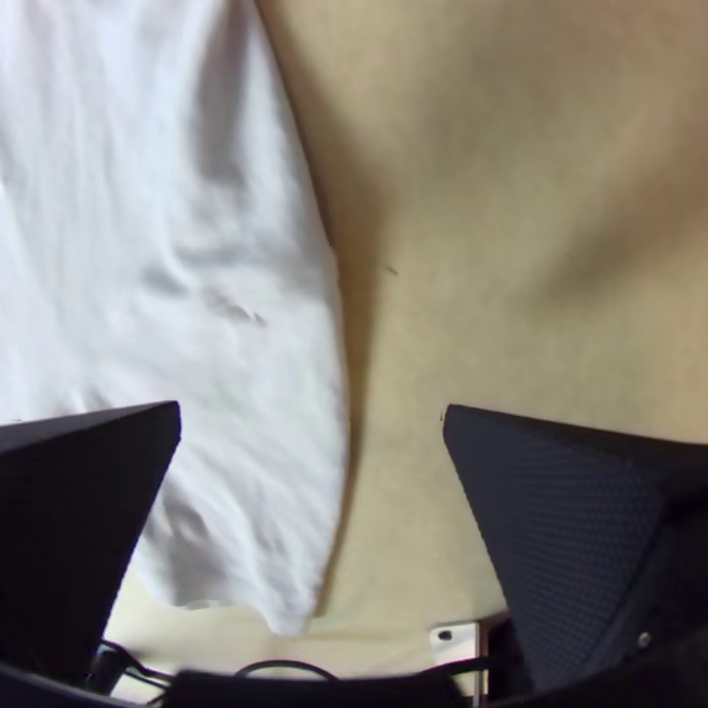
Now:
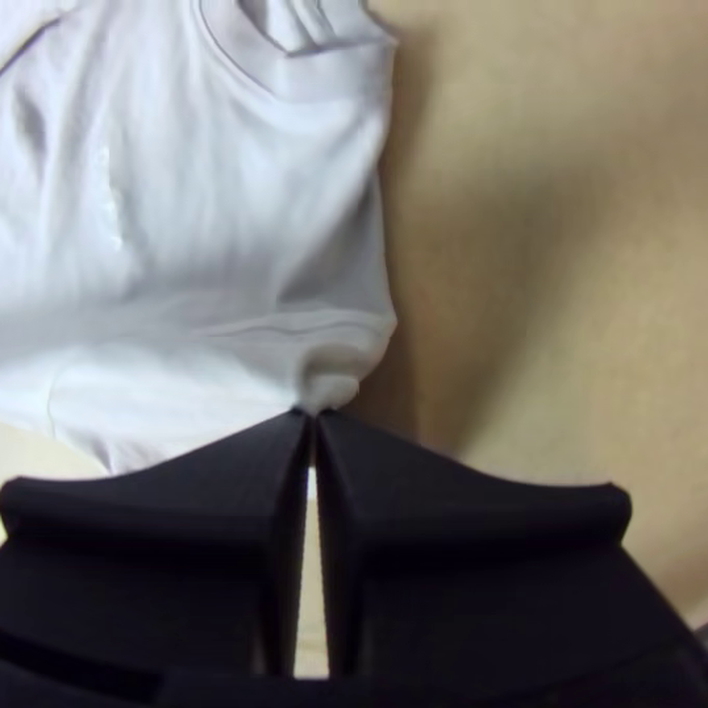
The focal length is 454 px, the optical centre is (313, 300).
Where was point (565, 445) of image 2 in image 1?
[611, 301]
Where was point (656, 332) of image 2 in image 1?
[686, 120]
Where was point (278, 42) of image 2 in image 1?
out of view
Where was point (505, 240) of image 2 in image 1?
[445, 27]
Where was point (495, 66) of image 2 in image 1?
out of view
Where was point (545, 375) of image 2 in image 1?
[557, 201]
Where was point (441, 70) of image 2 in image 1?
out of view
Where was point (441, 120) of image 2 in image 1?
out of view
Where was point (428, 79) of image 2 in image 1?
out of view
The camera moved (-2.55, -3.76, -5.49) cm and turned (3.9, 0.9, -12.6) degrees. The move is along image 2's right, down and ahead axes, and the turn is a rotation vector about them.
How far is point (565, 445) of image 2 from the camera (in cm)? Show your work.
Match in image 1: (611, 301)
Lens distortion: too large to triangulate
Depth by eye ≈ 17.7 cm
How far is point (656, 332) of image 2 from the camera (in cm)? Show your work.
Match in image 1: (686, 120)
Lens distortion: too large to triangulate
Depth by eye ≈ 15.8 cm
